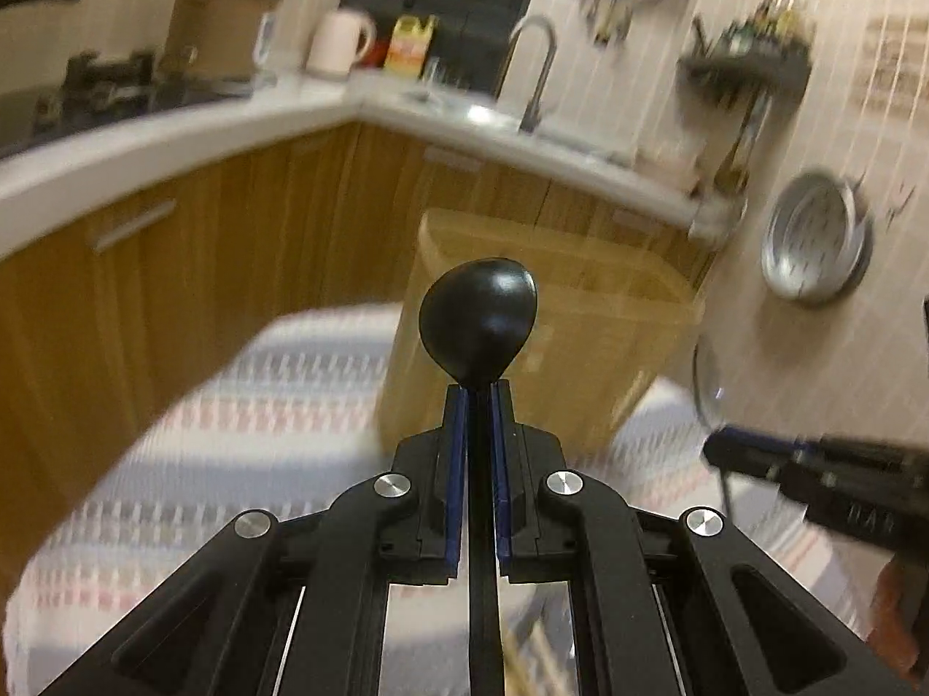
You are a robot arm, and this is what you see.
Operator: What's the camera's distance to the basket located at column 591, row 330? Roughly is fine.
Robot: 243 mm
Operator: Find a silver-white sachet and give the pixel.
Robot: can't see any silver-white sachet
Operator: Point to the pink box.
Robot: not in this picture
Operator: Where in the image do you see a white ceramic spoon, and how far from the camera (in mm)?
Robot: not in the image
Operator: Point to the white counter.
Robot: column 117, row 162
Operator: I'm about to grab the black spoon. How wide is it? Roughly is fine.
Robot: 32 mm
